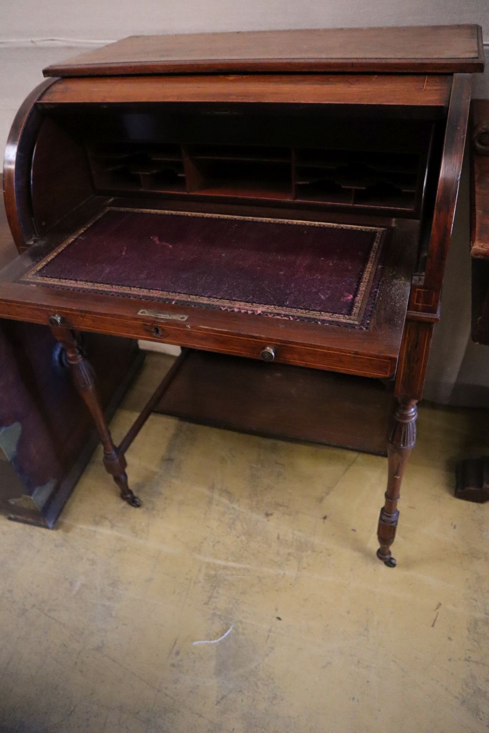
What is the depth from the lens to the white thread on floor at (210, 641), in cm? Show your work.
Edge pixels: (192, 645), (233, 628)
True size parallel to the image plane ≈ 12.7 cm
Apparent size = √((233 − 192)² + (645 − 628)²) = 44 px
Focal length ≈ 540 px
Distance from the camera = focal length × true size ÷ apparent size = 540 × 12.7 ÷ 44 = 155.9 cm
